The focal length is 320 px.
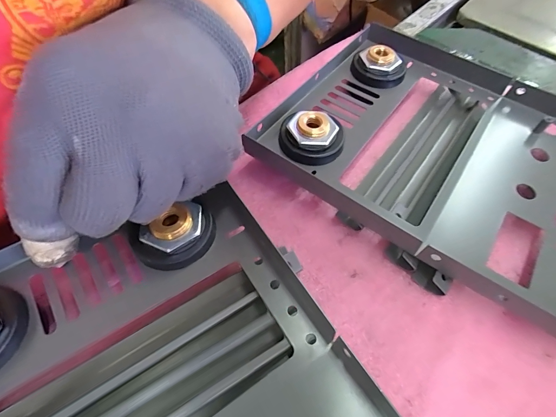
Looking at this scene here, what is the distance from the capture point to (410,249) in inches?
5.99

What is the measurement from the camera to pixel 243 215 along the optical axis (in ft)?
0.527

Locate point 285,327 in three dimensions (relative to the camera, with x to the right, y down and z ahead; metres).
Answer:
(0.004, 0.051, 0.138)

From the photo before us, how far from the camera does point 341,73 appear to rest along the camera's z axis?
227 mm

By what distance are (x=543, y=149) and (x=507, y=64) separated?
12.6cm

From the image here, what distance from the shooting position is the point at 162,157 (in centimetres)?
11.9

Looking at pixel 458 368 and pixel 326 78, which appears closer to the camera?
pixel 458 368

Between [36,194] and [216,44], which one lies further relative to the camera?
[216,44]

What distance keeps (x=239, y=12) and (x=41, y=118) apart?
10.7 centimetres

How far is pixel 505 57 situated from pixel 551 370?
0.262 m

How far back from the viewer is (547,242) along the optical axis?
0.525 feet

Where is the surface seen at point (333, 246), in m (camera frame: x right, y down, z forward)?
(0.030, 0.021, 0.173)

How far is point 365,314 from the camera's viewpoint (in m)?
0.153

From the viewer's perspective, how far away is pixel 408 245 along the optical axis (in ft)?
0.494

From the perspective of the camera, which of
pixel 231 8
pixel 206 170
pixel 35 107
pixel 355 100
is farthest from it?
pixel 355 100

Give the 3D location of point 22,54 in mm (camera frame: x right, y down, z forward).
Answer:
(-96, -58, 128)

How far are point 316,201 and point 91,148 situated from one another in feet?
0.377

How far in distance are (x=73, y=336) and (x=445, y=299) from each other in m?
0.172

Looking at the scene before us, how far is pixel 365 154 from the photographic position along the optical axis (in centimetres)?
20.4

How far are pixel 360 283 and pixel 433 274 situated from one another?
0.035 metres

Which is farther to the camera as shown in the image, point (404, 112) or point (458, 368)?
point (404, 112)

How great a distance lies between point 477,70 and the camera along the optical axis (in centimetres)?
21.9

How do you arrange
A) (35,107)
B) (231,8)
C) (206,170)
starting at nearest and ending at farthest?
(35,107), (206,170), (231,8)
